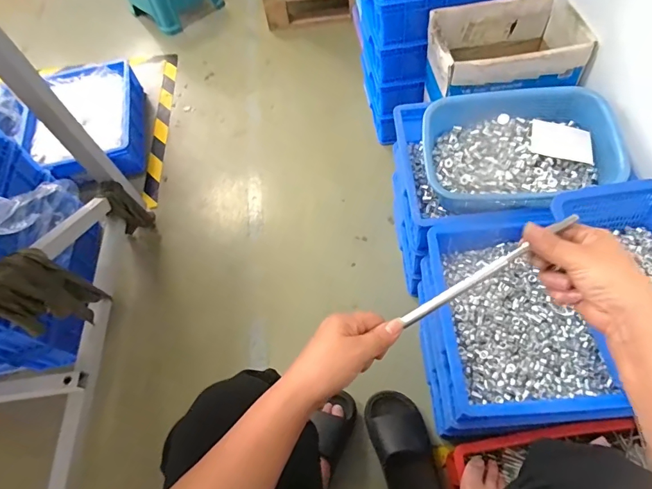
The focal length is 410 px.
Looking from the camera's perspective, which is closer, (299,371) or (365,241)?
(299,371)

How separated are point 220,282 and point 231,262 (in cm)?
6.2

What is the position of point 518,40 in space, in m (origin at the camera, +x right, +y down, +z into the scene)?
(0.464, -0.492, 0.955)

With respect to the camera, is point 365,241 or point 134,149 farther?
point 134,149

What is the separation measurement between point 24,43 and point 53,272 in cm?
130.2

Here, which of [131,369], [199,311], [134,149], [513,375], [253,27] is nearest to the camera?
[513,375]

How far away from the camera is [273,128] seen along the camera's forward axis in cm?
130.7

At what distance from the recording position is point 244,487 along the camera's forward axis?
1.121ft

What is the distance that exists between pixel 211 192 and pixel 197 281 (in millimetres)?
275

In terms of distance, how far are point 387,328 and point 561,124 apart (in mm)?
651

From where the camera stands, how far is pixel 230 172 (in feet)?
4.048

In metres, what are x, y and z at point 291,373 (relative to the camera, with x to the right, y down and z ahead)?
(-0.030, 0.116, 0.374)

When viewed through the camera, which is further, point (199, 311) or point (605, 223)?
point (199, 311)

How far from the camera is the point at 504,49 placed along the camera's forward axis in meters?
0.972

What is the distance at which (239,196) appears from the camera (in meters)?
1.172

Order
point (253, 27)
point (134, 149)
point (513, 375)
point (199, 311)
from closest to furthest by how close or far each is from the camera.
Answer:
point (513, 375), point (199, 311), point (134, 149), point (253, 27)

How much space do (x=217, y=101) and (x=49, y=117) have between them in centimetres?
60.6

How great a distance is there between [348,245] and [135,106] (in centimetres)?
79.2

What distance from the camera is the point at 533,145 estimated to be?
752 millimetres

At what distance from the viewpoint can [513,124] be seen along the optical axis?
798mm

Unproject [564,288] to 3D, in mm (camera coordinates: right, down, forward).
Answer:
(228, 42, 375)

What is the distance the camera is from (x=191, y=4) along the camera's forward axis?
1.608m

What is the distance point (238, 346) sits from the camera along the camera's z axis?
0.952 metres
